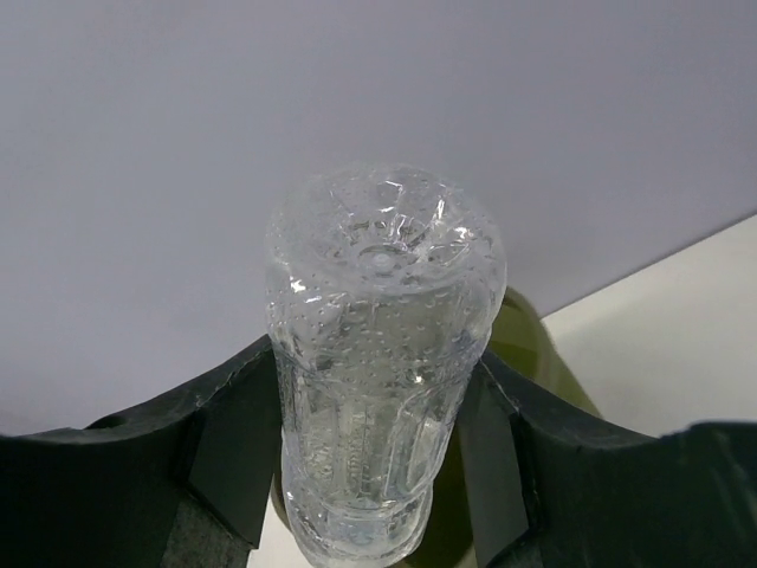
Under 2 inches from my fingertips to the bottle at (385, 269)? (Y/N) Y
